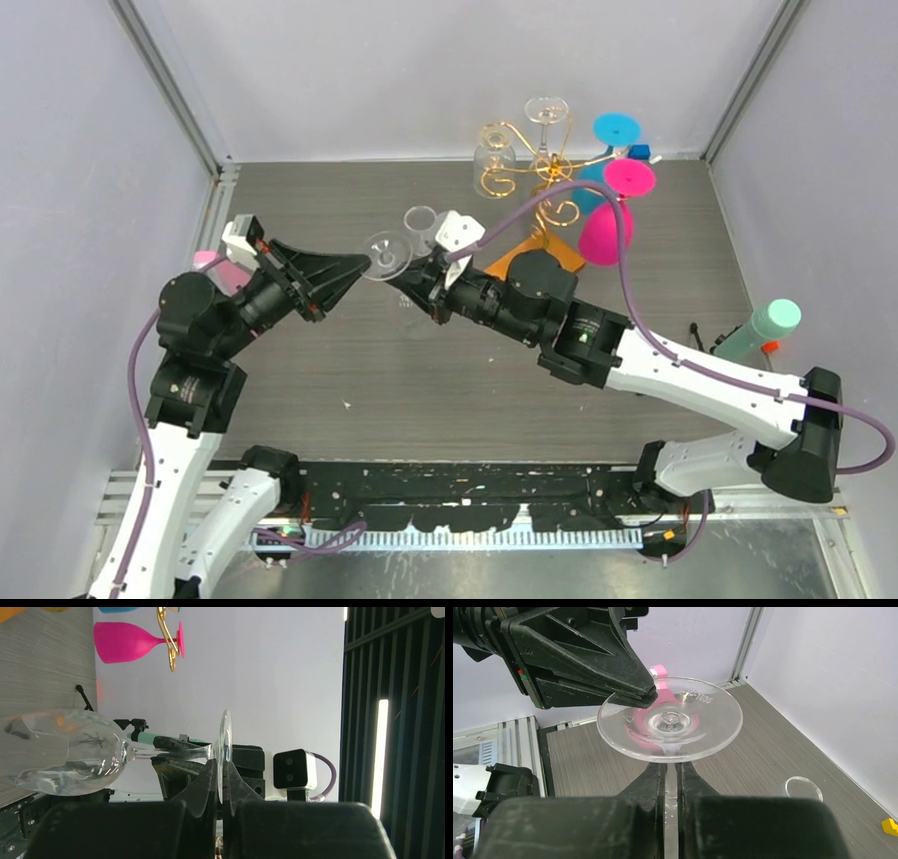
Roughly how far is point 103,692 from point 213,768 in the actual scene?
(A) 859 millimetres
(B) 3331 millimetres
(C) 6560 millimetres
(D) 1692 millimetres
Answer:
A
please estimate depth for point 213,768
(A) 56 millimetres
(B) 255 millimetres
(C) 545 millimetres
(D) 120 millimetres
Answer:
D
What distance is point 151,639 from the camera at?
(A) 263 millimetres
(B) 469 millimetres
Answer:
B
